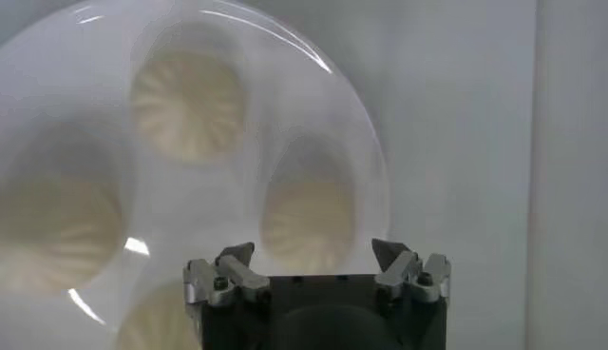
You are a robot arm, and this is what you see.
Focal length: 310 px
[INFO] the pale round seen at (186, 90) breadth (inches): 3.3
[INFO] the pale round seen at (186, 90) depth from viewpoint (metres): 0.246
